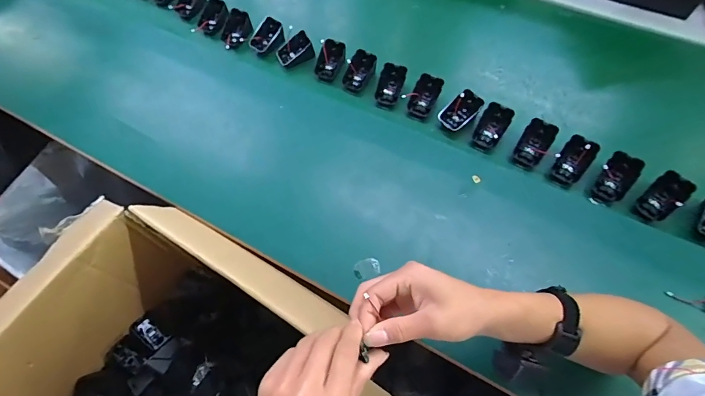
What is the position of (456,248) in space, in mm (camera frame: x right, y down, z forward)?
(156, 76, 584)

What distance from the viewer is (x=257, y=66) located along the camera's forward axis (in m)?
0.755

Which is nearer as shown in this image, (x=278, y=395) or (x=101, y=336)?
(x=278, y=395)

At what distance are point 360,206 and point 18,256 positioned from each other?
0.709 metres

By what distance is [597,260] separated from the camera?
1.803 feet

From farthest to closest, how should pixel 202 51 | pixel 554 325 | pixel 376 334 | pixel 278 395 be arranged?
pixel 202 51
pixel 554 325
pixel 376 334
pixel 278 395

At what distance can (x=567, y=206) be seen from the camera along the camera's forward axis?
58.4 centimetres

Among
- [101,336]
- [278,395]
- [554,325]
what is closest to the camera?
[278,395]

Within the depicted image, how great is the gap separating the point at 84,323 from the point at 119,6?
68.6cm

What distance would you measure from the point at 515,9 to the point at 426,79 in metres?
0.284

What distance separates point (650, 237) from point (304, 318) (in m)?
0.504

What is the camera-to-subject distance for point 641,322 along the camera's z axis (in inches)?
15.63

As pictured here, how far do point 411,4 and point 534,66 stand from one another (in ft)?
1.226

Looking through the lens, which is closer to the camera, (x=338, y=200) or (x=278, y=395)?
(x=278, y=395)

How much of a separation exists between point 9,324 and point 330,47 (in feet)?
2.065

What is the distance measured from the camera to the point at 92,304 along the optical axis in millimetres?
574

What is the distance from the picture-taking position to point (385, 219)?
63.5 centimetres

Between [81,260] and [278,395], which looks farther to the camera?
[81,260]

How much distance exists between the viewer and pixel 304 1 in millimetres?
1233

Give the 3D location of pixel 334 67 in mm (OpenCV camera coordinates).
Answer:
(-34, -241, 718)

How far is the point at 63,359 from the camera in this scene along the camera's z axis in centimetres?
58.1

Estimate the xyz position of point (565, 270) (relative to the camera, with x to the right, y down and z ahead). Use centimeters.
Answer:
(30.1, 10.2, 55.1)

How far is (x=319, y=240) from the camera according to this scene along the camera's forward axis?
2.221 ft
